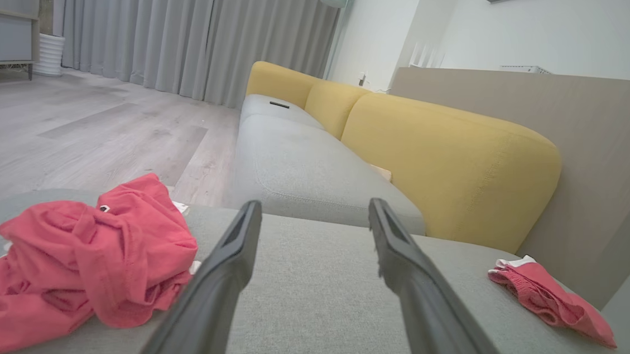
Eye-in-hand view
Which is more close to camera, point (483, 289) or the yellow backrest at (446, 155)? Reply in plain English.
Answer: Point (483, 289).
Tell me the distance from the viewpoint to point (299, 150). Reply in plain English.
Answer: Roughly 1003 mm.
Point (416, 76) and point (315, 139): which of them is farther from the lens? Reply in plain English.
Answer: Looks like point (416, 76).
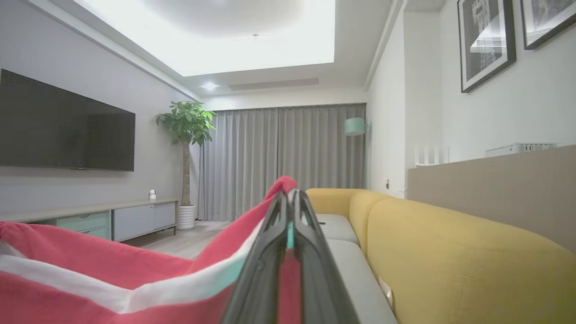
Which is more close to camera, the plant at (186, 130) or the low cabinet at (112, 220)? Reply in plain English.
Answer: The low cabinet.
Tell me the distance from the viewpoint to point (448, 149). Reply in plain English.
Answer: Roughly 1597 mm.
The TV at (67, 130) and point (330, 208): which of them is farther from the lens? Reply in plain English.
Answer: Looks like point (330, 208).
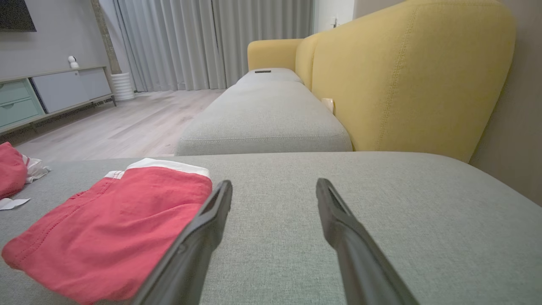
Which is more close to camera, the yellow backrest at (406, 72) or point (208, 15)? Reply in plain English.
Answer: The yellow backrest at (406, 72).
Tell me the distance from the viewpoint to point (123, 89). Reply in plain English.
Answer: Roughly 2873 mm.
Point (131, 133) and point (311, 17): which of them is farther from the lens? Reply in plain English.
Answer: Looks like point (311, 17).
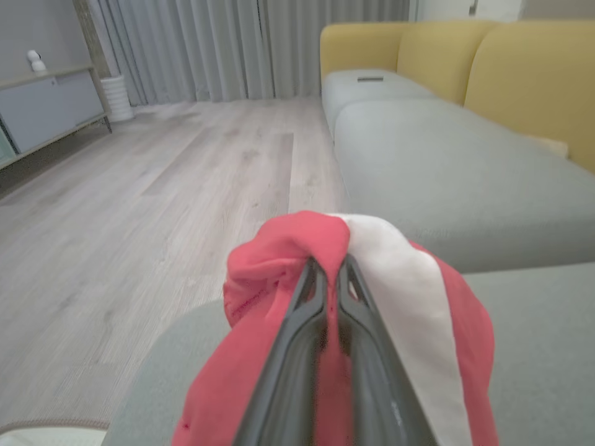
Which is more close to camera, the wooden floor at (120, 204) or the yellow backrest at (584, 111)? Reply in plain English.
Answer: The yellow backrest.
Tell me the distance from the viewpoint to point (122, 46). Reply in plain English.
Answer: Roughly 3259 mm.
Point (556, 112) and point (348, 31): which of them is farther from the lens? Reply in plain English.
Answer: Looks like point (348, 31).
